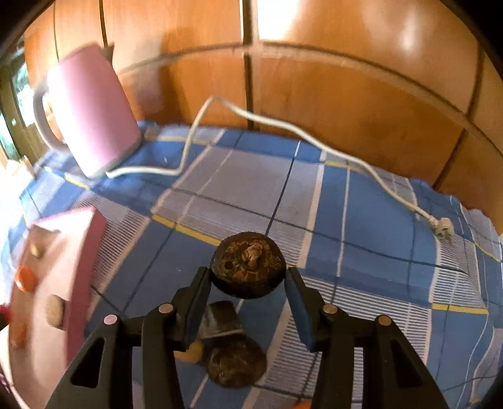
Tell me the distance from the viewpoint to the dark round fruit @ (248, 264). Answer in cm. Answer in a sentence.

Seen from the camera, the dark round fruit @ (248, 264) lies at a depth of 10.6 centimetres.

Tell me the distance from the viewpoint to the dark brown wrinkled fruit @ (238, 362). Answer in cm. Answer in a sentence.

Seen from the camera, the dark brown wrinkled fruit @ (238, 362) lies at a depth of 10.5 centimetres.

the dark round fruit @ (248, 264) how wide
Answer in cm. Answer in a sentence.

A gripper closing on the dark round fruit @ (248, 264) needs an opening of about 4.5 centimetres.

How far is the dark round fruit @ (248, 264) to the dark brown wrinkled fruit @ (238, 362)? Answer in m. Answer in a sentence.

In the real scene, the dark round fruit @ (248, 264) and the dark brown wrinkled fruit @ (238, 362) are separated by 0.072 metres, point to point.

